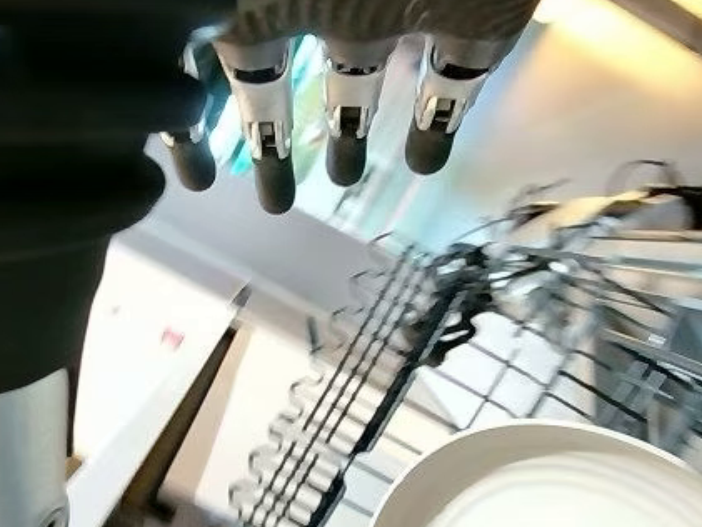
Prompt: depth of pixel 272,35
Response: 3.7 inches.

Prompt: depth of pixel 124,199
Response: 2.5 inches.

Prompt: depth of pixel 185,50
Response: 2.5 inches.

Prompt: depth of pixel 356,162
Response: 7.2 inches.

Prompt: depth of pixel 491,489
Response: 10.6 inches.

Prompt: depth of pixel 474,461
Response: 10.7 inches.

